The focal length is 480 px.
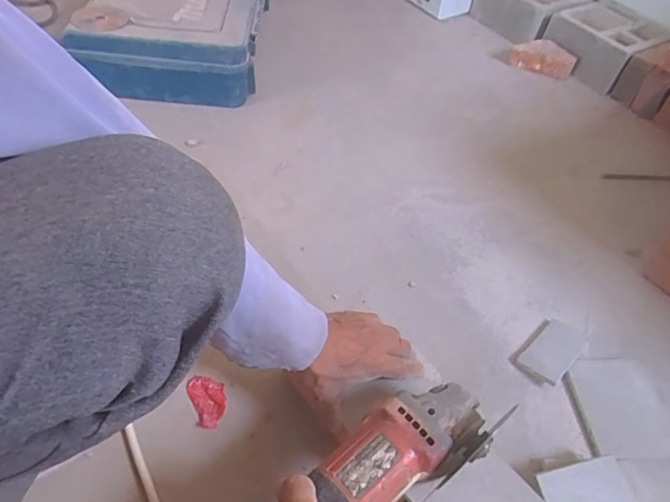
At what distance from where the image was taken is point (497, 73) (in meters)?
1.116

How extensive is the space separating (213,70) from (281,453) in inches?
23.90

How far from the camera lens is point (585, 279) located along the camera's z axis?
706mm

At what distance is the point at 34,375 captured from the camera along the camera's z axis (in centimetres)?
21.0

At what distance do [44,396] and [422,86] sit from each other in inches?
37.08

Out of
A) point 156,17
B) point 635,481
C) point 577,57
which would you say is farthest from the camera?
point 577,57

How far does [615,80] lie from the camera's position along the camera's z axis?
1.060 m

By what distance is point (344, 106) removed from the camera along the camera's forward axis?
0.912 metres

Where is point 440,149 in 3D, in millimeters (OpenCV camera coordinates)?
(193, -186, 888)

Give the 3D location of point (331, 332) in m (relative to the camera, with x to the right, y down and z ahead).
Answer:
(-0.003, 0.076, 0.450)

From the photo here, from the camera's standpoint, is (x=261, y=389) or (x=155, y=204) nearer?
(x=155, y=204)

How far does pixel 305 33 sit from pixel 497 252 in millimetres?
761

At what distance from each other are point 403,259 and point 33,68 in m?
0.535

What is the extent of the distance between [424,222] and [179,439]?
460 millimetres

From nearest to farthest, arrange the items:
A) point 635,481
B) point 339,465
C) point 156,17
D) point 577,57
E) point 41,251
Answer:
point 41,251 < point 339,465 < point 635,481 < point 156,17 < point 577,57

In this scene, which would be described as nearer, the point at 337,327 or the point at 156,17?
the point at 337,327

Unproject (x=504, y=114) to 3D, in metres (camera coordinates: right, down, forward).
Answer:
(0.358, -0.289, 1.023)

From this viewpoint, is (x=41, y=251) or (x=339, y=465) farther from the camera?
(x=339, y=465)

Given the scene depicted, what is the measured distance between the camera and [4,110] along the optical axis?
0.739 ft

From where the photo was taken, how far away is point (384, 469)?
373mm

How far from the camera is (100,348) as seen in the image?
0.214 meters

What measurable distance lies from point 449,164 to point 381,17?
519 mm

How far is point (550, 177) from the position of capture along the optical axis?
875 millimetres
